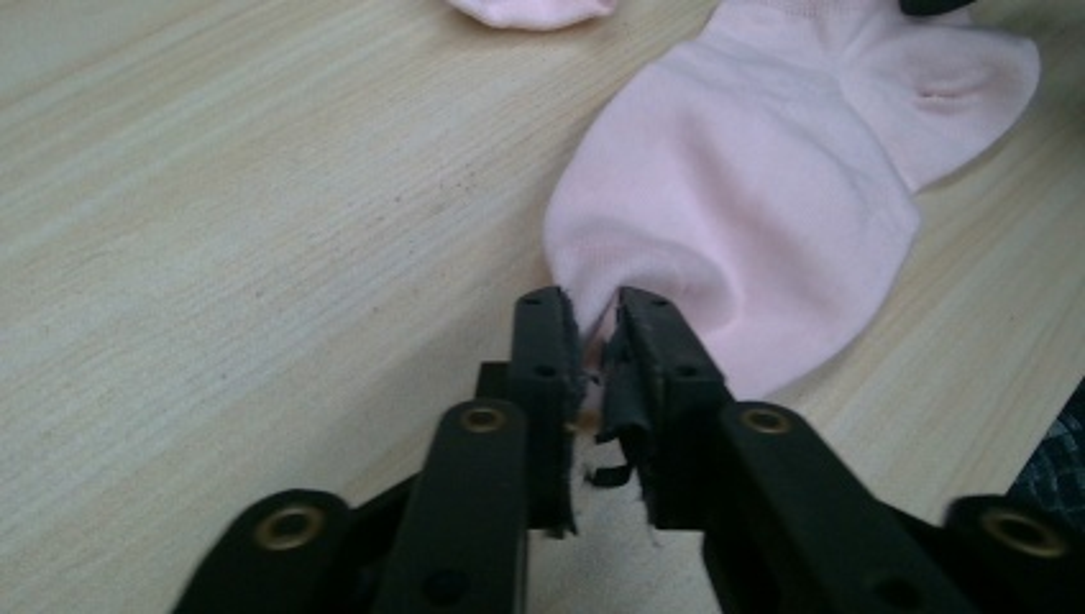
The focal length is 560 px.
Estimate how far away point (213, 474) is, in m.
0.109
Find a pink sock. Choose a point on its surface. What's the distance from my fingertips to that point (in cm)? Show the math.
Where the fingertips would meet: pixel (593, 339), depth ≈ 11.2 cm
Pink sock: pixel (768, 193), depth ≈ 12.5 cm
Forward = object depth - fingertip depth = 12.5 - 11.2 = 1.3 cm
Right of the fingertips ≈ 4.1 cm
Down from the fingertips ≈ -3.2 cm
Straight-line distance = √(forward² + right² + down²) = √(1.3² + 4.1² + (-3.2)²) = 5.4 cm
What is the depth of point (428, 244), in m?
0.133
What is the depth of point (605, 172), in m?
0.126
